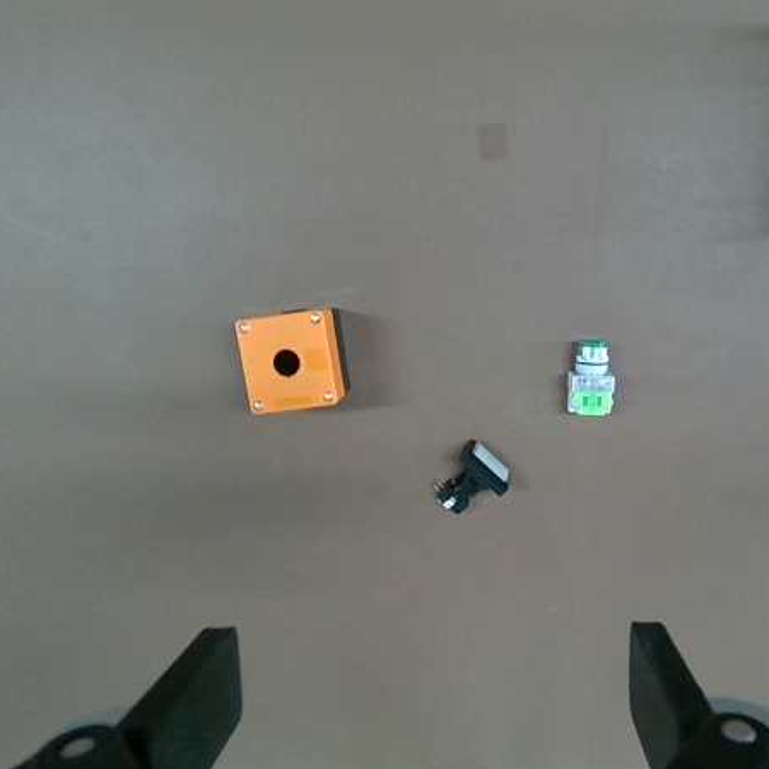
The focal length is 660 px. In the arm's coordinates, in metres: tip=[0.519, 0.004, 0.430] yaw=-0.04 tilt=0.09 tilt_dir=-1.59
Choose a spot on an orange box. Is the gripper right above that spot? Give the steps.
Orange box: at (291, 359)
Going straight down, the gripper lands at: (467, 371)
Error right in the picture ≈ -0.141 m
Error up in the picture ≈ 0.022 m
Picture right, in the arm's axes = (cos(yaw), sin(yaw)) = (cos(-0.04), sin(-0.04)) = (0.999, -0.040)
Picture up, in the arm's axes = (-sin(yaw), cos(yaw)) = (0.040, 0.999)
Move = error right * picture right + error up * picture up = -0.141 * (0.999, -0.040) + 0.022 * (0.040, 0.999) = (-0.140, 0.028) m
Target = tip + move = (0.519, 0.004) + (-0.140, 0.028) = (0.379, 0.032) m
Distance to move = sqrt((-0.140)^2 + 0.028^2) = 0.143 m
Lined up (within 0.02 m)? 0.143 >= 0.02, so no
